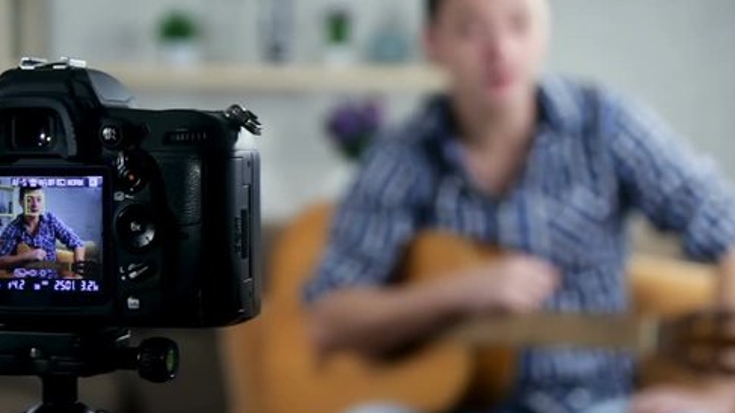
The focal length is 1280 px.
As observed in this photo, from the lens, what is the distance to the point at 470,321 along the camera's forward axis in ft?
5.23

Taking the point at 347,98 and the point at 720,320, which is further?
the point at 347,98

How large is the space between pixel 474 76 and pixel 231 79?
81 cm

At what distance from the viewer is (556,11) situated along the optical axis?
2388 millimetres

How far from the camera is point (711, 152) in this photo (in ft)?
7.84

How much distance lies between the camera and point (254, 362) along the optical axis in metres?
1.80

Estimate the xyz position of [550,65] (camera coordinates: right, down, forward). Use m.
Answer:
(0.34, -0.26, 2.38)

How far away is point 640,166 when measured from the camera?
156 cm

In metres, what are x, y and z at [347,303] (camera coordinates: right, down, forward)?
(-0.02, 0.12, 1.60)

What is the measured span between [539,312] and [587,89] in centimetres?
29

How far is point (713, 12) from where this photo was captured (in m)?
2.36

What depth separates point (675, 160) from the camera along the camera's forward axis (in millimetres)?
1561

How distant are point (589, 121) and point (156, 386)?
2.57 feet

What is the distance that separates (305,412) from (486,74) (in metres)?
0.52

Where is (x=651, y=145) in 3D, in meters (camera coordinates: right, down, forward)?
(0.34, -0.07, 1.55)

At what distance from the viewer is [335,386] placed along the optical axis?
1.70 metres

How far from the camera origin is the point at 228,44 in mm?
2449

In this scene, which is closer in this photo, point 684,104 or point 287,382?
point 287,382

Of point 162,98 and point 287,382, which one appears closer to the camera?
point 287,382

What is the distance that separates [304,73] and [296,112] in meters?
0.17

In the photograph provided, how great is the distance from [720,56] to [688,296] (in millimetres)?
780
